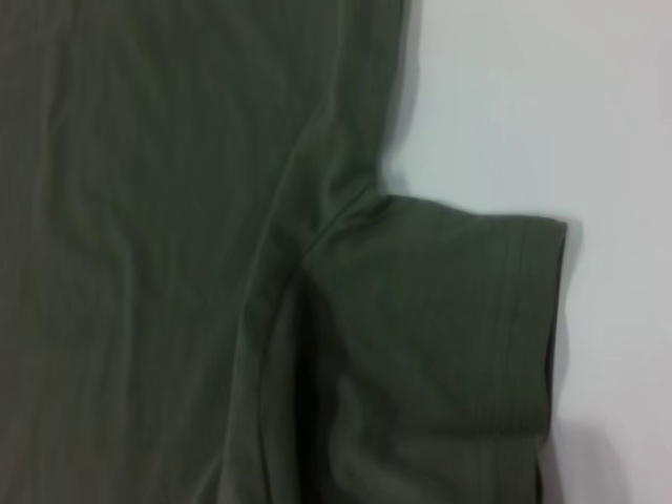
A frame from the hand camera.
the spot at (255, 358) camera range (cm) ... 27.6
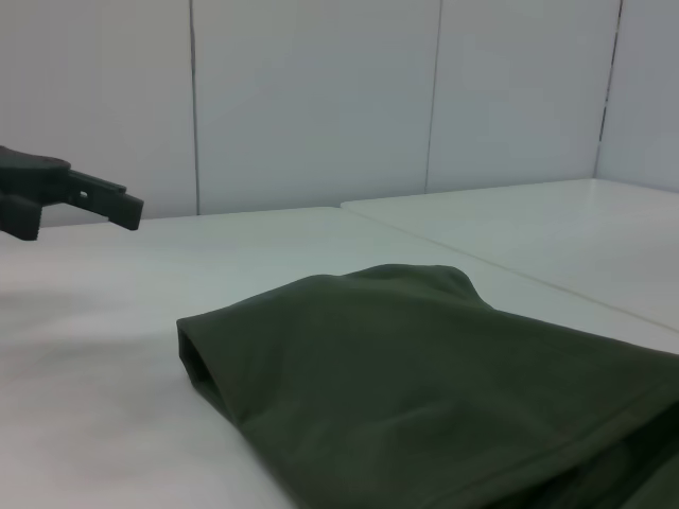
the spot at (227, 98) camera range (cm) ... 85.6
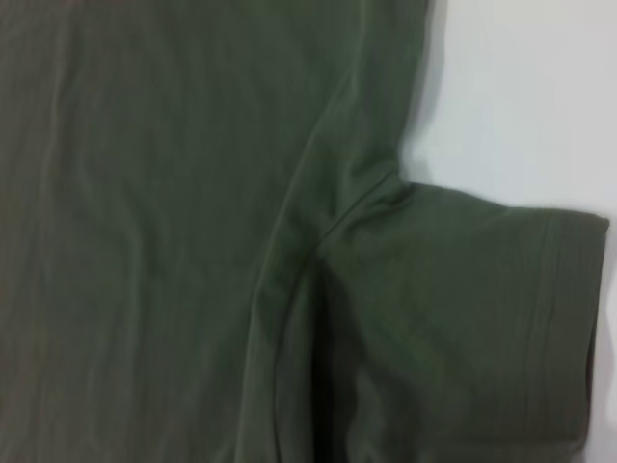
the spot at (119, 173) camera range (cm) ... 34.4
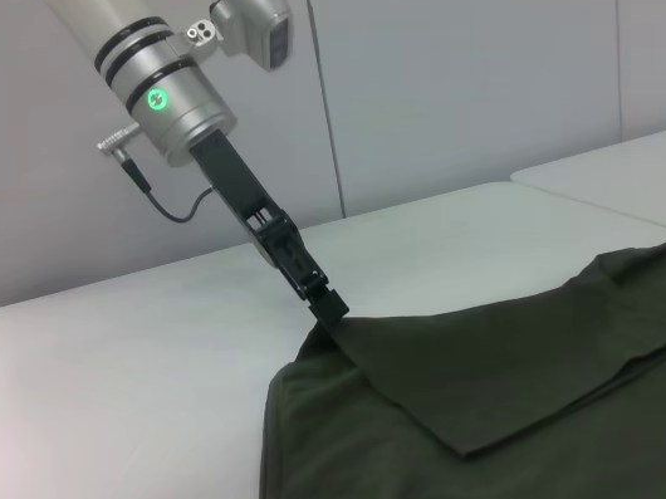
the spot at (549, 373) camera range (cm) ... 45.6
